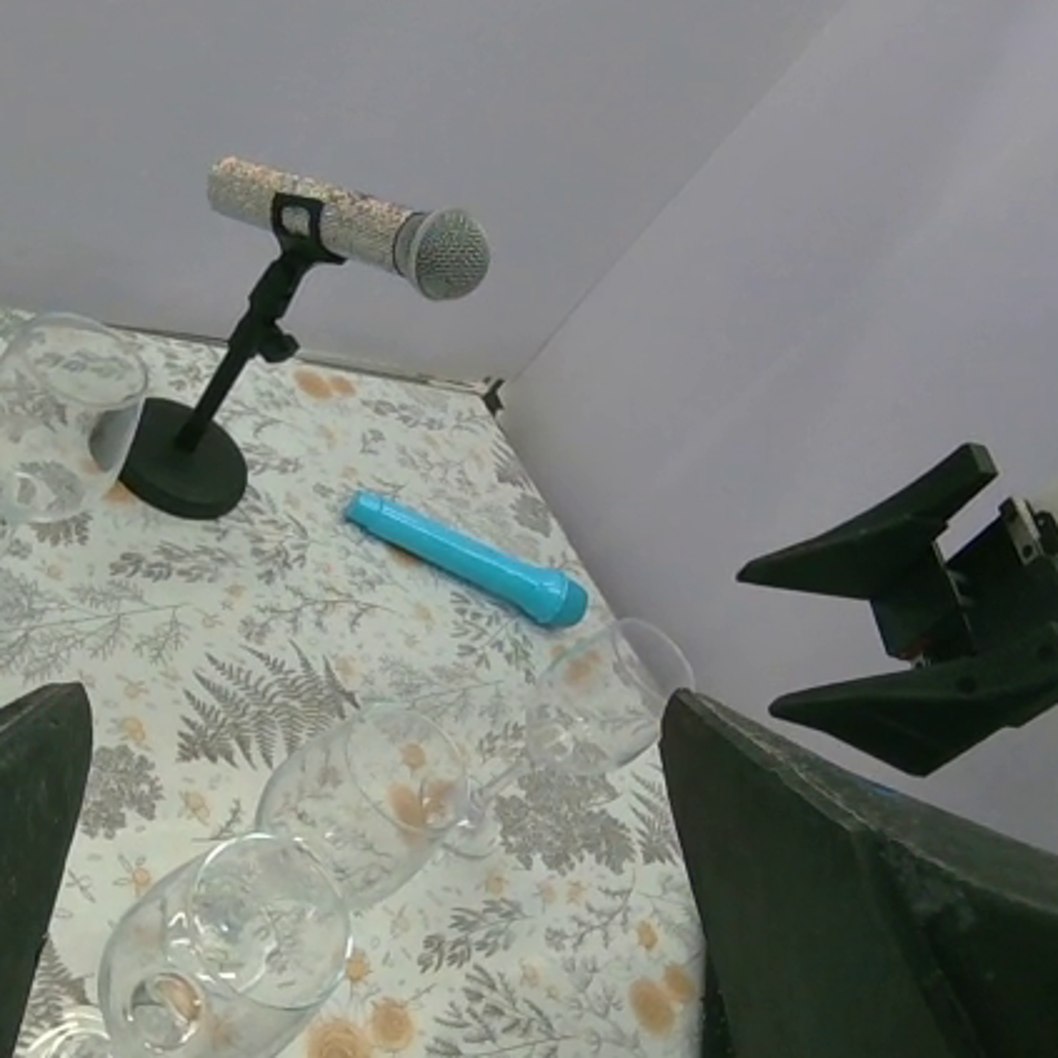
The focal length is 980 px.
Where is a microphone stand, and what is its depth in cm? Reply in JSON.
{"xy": [186, 468], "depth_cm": 73.5}
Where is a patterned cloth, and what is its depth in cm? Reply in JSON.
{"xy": [501, 1034], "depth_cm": 59.9}
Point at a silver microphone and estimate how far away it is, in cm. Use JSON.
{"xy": [436, 251], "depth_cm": 54.5}
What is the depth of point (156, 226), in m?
0.79
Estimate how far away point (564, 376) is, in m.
1.12
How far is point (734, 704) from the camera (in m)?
0.92
